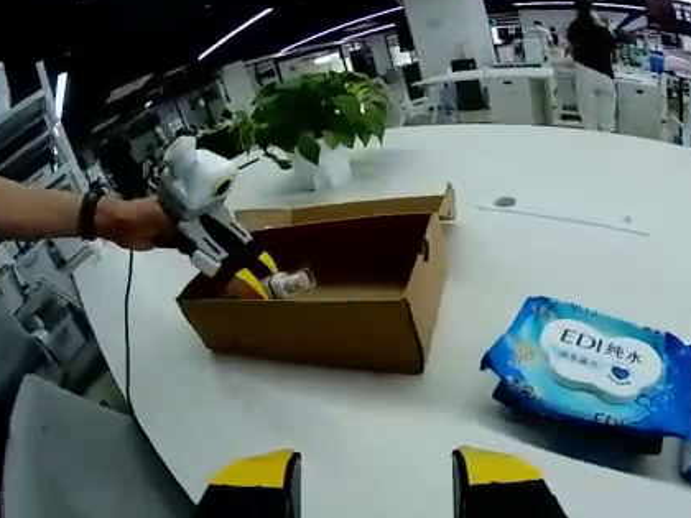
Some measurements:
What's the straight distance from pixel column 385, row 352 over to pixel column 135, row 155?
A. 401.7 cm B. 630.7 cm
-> B
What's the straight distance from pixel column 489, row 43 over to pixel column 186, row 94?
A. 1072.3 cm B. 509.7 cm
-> B
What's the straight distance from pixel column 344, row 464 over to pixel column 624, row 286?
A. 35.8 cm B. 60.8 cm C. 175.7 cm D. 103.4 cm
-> A
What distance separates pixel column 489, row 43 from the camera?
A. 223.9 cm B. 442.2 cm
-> B
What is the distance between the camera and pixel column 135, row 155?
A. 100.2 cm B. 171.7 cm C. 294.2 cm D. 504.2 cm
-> D
